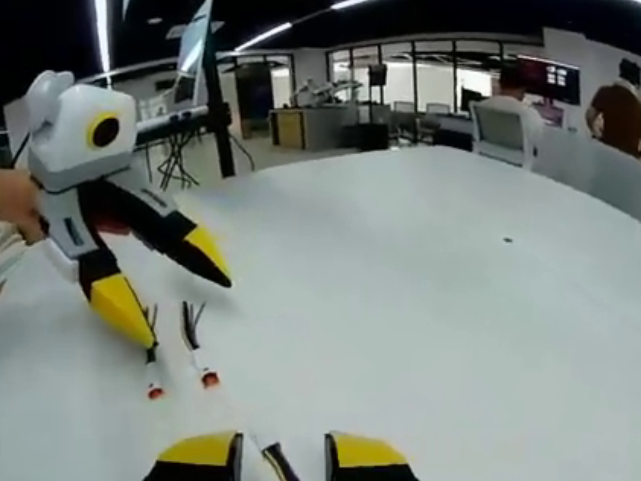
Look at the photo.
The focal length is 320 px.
Give the 3D distance separating pixel (395, 78) and pixel (227, 63). In metres, please. Just the number.
3.16
Identify whichever of pixel (325, 96) and pixel (315, 233) lies farther from the camera.
pixel (325, 96)
How far is pixel (283, 265) away from pixel (325, 96)? In metres, please. Just the number.
5.59
Between pixel (315, 233) and pixel (248, 70), what's the distance? In metres, please. Just the number.
6.18
